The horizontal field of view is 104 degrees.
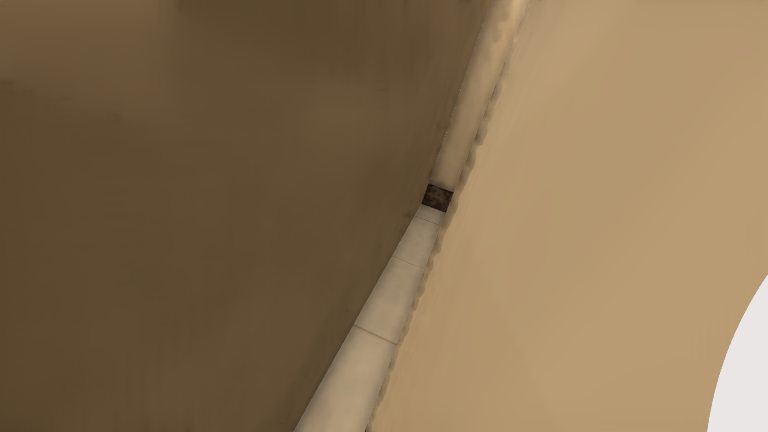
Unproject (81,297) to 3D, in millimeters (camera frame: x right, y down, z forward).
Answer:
(-137, 37, 137)

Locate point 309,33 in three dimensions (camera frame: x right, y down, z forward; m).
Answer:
(-0.055, -0.134, 0.222)

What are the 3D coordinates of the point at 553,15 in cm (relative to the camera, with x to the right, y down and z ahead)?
(7.1, -8.4, 12.6)

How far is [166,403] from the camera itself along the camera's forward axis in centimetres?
22.2

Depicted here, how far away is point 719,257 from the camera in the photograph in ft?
0.05

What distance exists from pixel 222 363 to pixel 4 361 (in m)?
0.18

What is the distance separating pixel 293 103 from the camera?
0.769 ft

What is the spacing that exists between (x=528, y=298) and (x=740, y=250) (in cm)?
2.4

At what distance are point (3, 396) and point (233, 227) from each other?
0.412 ft

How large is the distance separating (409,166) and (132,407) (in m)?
0.77

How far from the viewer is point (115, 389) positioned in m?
0.17

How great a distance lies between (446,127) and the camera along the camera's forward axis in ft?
4.96

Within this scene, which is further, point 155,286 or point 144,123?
point 155,286

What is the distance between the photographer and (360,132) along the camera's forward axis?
0.40 metres

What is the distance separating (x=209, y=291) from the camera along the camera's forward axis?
0.22m

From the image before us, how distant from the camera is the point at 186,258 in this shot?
0.617ft

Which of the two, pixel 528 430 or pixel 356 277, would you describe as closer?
pixel 528 430

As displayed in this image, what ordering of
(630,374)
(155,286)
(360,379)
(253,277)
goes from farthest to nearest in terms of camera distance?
(360,379), (253,277), (155,286), (630,374)

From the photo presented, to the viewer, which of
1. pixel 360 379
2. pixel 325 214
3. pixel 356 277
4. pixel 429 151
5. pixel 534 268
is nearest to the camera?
pixel 534 268

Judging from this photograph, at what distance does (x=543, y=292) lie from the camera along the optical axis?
33mm

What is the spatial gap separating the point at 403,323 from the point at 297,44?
0.94 meters

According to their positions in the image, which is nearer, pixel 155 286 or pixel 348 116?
pixel 155 286

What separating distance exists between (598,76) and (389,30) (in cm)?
38.0
